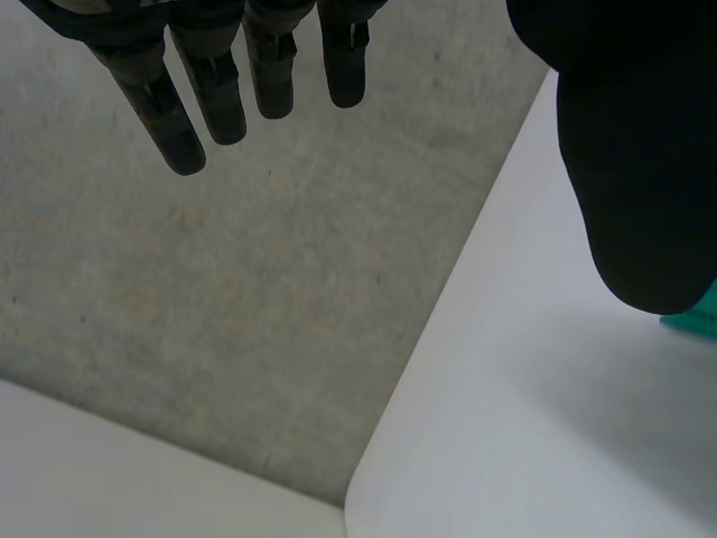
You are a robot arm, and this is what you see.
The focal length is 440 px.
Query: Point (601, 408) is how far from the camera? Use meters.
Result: 0.297 meters
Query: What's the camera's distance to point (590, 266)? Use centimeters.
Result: 37.3 centimeters
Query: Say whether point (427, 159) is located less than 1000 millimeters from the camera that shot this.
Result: yep
